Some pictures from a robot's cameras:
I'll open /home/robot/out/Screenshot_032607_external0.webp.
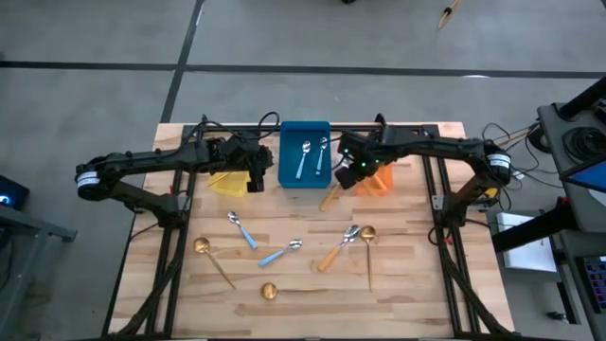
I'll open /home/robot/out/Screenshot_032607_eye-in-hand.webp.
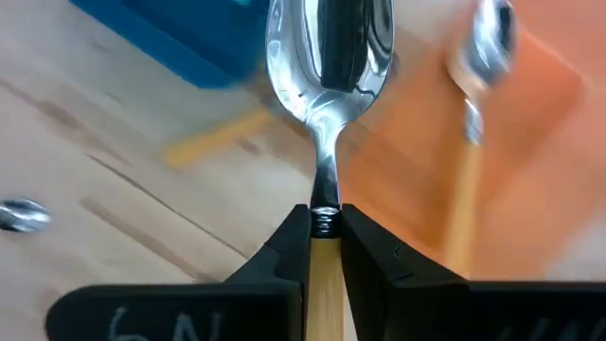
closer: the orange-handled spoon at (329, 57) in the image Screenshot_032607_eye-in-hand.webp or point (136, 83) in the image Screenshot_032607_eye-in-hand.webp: orange-handled spoon at (329, 57) in the image Screenshot_032607_eye-in-hand.webp
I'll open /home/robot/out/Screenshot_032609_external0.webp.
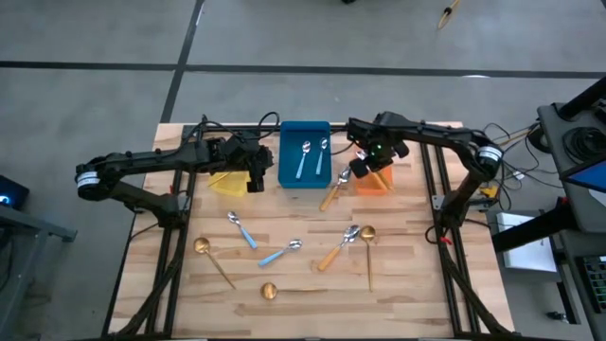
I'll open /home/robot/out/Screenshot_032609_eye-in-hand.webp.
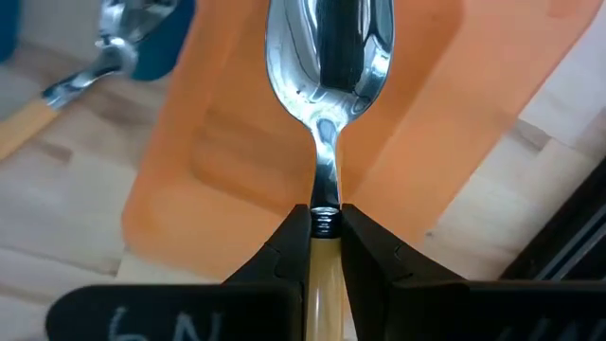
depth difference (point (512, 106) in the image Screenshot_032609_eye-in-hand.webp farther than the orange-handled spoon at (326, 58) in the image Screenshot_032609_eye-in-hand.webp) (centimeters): 9
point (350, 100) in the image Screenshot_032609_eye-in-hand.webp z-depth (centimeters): 10
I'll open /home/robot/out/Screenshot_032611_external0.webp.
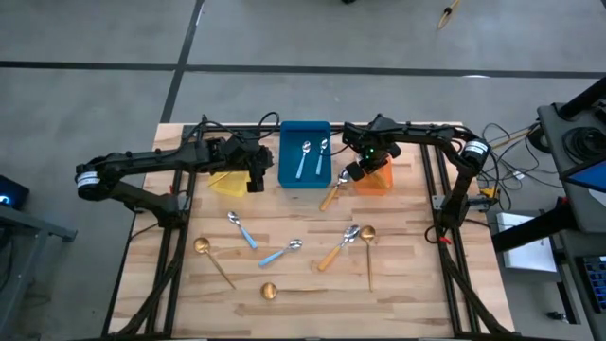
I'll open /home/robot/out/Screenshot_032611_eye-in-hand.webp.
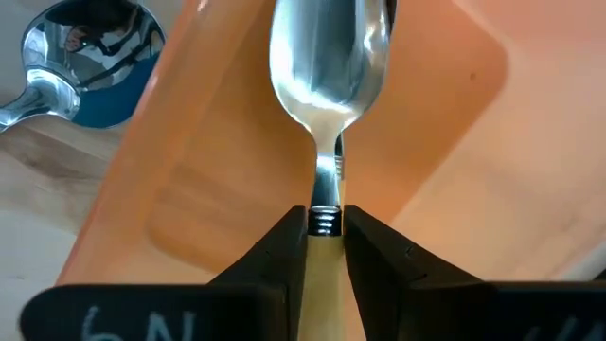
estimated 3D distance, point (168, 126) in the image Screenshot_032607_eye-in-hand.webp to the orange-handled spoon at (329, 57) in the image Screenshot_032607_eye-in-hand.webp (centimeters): 19
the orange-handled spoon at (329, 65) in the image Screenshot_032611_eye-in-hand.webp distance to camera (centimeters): 10
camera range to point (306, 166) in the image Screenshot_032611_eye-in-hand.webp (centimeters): 14
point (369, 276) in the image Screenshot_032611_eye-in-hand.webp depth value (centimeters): 8
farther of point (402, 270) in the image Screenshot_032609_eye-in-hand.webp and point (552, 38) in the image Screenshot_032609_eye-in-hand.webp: point (552, 38) in the image Screenshot_032609_eye-in-hand.webp
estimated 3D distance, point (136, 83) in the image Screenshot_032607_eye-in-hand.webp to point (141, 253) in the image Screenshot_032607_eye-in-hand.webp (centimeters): 14
